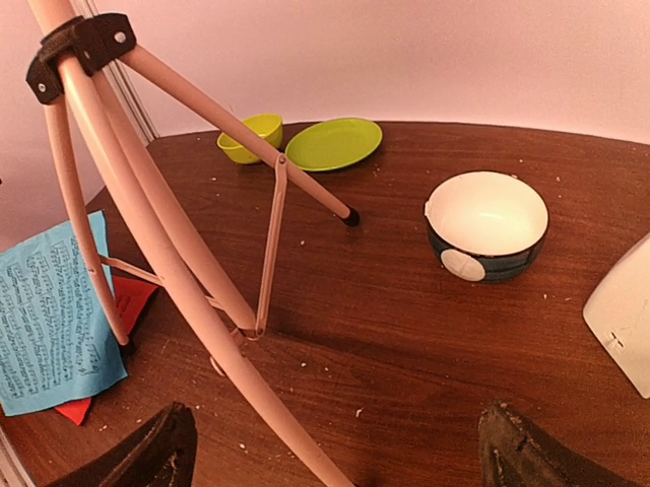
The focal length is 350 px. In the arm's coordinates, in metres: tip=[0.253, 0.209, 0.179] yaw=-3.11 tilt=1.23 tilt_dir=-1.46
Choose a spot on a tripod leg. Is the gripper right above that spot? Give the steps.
Tripod leg: pixel (55, 112)
Going straight down, the gripper lands at: (390, 480)
Error right in the picture ≈ -0.129 m
Error up in the picture ≈ 0.117 m
Picture right, in the arm's axes = (cos(yaw), sin(yaw)) = (cos(-3.11), sin(-3.11)) = (-1.000, -0.032)
Picture up, in the arm's axes = (-sin(yaw), cos(yaw)) = (0.032, -1.000)
Move = error right × picture right + error up × picture up = -0.129 × (-1.000, -0.032) + 0.117 × (0.032, -1.000) = (0.133, -0.113) m
Target = tip + move = (0.253, 0.209) + (0.133, -0.113) = (0.386, 0.096) m
Length of the move = √(0.133² + (-0.113)²) = 0.175 m
Lined up (within 0.02 m)? 0.175 ≥ 0.02, so no
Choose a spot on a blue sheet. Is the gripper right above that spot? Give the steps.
Blue sheet: pixel (59, 352)
Going straight down, the gripper lands at: (390, 480)
Error right in the picture ≈ -0.357 m
Error up in the picture ≈ 0.101 m
Picture right, in the arm's axes = (cos(yaw), sin(yaw)) = (cos(-3.11), sin(-3.11)) = (-1.000, -0.032)
Picture up, in the arm's axes = (-sin(yaw), cos(yaw)) = (0.032, -1.000)
Move = error right × picture right + error up × picture up = -0.357 × (-1.000, -0.032) + 0.101 × (0.032, -1.000) = (0.360, -0.090) m
Target = tip + move = (0.253, 0.209) + (0.360, -0.090) = (0.613, 0.119) m
Length of the move = √(0.360² + (-0.090)²) = 0.371 m
Lined up (within 0.02 m)? 0.371 ≥ 0.02, so no
